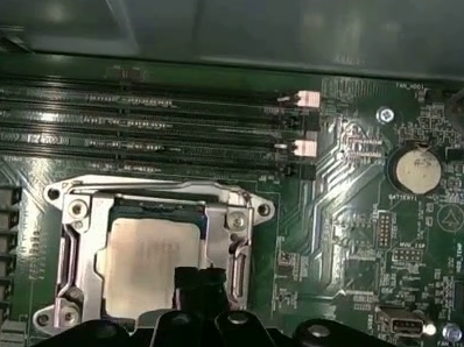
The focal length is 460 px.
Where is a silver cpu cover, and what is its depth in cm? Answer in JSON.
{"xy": [129, 228], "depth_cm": 19.8}
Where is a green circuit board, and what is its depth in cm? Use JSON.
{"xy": [354, 245], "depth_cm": 20.6}
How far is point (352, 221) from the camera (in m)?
0.206
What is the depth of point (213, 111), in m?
0.207
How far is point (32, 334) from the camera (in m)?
0.204
